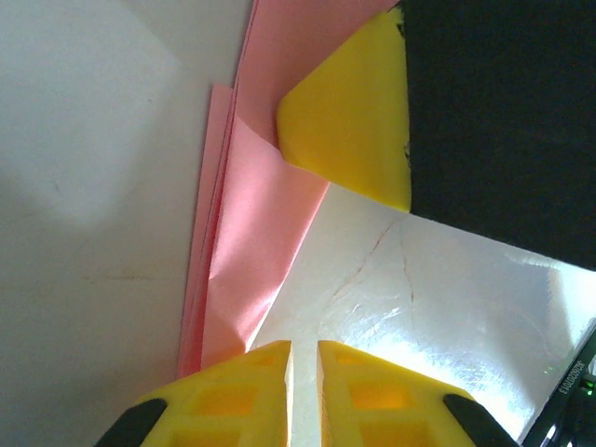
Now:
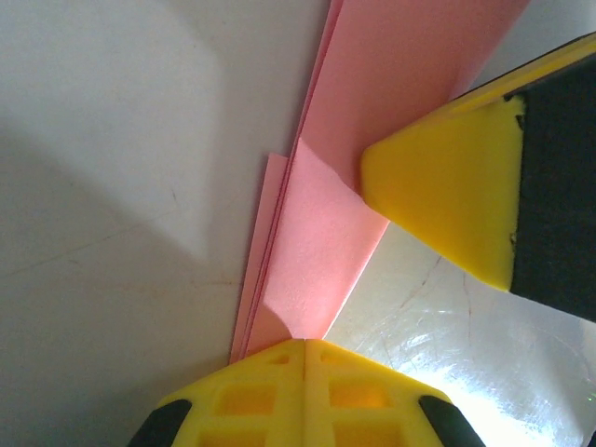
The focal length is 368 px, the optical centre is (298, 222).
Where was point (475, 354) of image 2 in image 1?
[419, 337]
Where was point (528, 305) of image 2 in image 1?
[476, 287]
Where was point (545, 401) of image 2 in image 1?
[495, 378]
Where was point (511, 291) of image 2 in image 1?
moved
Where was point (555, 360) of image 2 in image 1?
[505, 338]
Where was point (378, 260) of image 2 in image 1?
[306, 248]
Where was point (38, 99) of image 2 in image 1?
out of view
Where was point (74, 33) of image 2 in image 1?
out of view
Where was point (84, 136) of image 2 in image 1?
out of view
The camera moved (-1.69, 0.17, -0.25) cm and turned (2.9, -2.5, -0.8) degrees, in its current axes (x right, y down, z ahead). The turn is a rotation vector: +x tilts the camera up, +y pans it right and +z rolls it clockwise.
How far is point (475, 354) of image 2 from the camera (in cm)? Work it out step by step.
Same point in image 1: (419, 337)
Lens distortion: small
With the camera's turn undone = (419, 337) rotated by (-2.9, 2.5, 0.8) degrees = (438, 362)
Parallax in x = 438 − 475 = -37 px
Pixels from centre = 438 − 298 = 140 px
Depth = (focal length × move right − pixels from centre × move ahead) / parallax = (368 × (-1.69) − 140 × (-0.25)) / (-37) = (-621.92 − (-35)) / (-37) = -586.92 / (-37) = 15.9 cm
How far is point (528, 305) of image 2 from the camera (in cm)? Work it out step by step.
Same point in image 1: (476, 287)
Lens distortion: small
With the camera's turn undone = (476, 287) rotated by (-2.9, 2.5, 0.8) degrees = (497, 311)
Parallax in x = 497 − 528 = -31 px
Pixels from centre = 497 − 298 = 199 px
Depth = (focal length × move right − pixels from centre × move ahead) / parallax = (368 × (-1.69) − 199 × (-0.25)) / (-31) = (-621.92 − (-49.75)) / (-31) = -572.17 / (-31) = 18.5 cm
